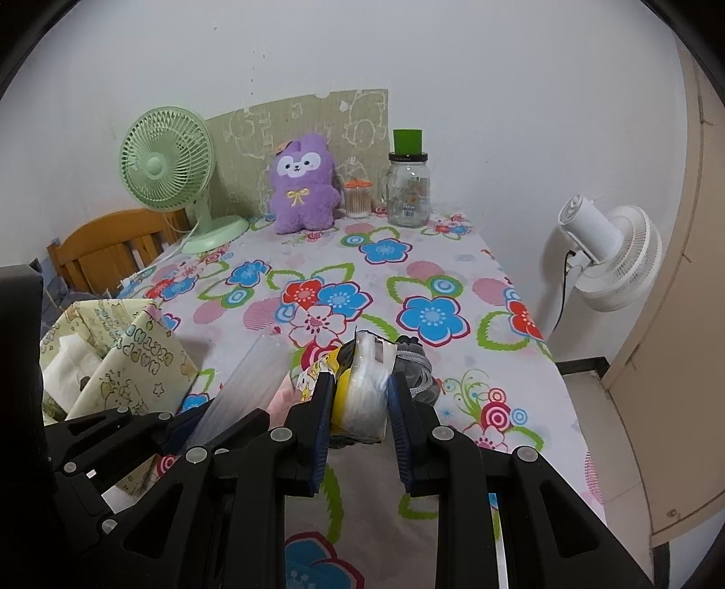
The depth gap between the cartoon pack near x=358, y=385 and the farther pixel x=283, y=238 is 40.0 cm.
Pixel x=451, y=162 has a depth from the camera of 55.1 cm.
The distance between the camera and pixel x=548, y=153 comes out to 49.1 cm.
In this image, the depth of pixel x=178, y=293 is roughly 39.3 cm.
From the lens, pixel x=341, y=71 is about 43.3 cm away.
Relative to the camera, pixel x=172, y=306 is deeper than pixel x=188, y=403 by 13.8 cm.
